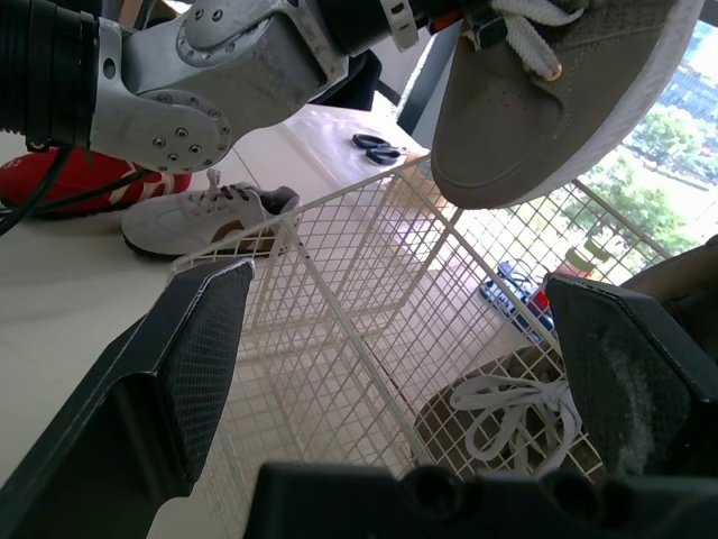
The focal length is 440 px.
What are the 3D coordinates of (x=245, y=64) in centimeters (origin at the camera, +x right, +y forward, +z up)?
(-4.9, 18.2, 8.6)

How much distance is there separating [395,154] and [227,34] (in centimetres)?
57.7

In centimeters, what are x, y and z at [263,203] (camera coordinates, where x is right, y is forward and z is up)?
(-9.4, 41.7, 6.3)

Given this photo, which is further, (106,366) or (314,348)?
(314,348)

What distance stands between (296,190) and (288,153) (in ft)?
0.337

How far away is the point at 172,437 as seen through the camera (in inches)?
2.46

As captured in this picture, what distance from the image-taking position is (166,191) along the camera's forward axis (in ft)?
1.394

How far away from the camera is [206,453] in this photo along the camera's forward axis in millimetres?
73

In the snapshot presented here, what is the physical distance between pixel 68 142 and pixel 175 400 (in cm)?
18.6

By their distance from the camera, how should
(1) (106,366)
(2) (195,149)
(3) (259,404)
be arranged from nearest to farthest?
(1) (106,366) < (2) (195,149) < (3) (259,404)

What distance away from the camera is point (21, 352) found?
0.282 meters

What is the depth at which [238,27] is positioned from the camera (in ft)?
0.584

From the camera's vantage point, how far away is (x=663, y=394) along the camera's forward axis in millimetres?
63

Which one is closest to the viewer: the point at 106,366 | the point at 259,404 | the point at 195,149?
the point at 106,366

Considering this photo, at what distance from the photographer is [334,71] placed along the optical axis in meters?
0.197

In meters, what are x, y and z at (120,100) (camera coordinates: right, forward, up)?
(-0.104, 0.186, 0.073)

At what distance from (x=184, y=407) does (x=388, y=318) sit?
37.1cm

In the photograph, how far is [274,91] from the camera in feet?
0.645

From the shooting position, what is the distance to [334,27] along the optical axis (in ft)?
0.602

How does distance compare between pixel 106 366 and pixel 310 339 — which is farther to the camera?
pixel 310 339

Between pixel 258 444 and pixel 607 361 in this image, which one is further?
pixel 258 444

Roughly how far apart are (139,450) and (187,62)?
175mm

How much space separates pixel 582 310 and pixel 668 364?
0.023m
